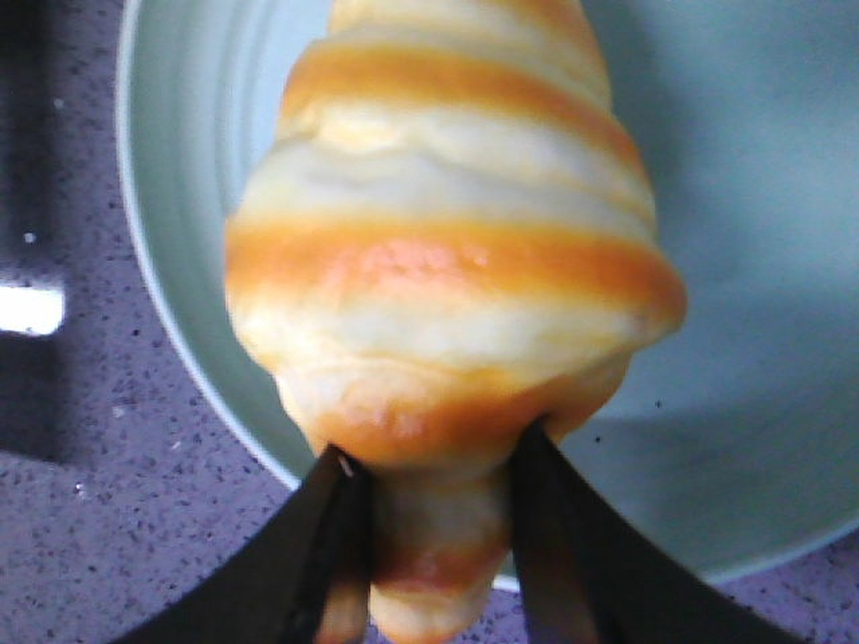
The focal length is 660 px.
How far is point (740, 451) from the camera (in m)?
0.15
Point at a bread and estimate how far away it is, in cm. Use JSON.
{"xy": [448, 274], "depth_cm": 9.3}
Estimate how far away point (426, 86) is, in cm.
9.9
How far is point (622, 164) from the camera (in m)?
0.10
